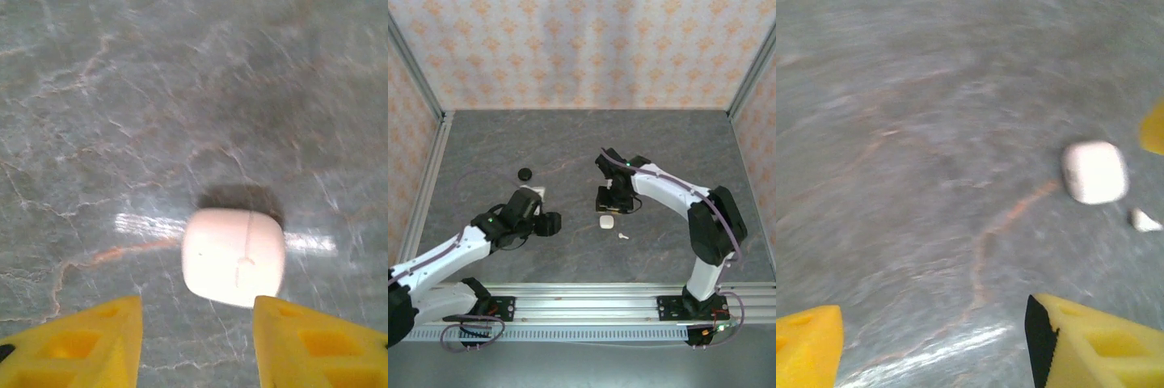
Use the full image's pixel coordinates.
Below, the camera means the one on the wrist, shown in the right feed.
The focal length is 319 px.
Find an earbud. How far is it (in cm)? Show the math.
Pixel: (1143, 220)
Opposite edges: (1130, 214), (1155, 231)
Span in the image = sqrt((1155 - 1130)^2 + (231 - 214)^2) = 30 px
Real span: about 2.3 cm
Distance = focal length * real span / span in the image = 319 * 2.3 / 30 = 24.5 cm
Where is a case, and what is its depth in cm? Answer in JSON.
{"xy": [1094, 171], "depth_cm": 22.5}
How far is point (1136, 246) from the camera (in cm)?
25.9
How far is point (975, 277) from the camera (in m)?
0.21
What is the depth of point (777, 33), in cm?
18.2
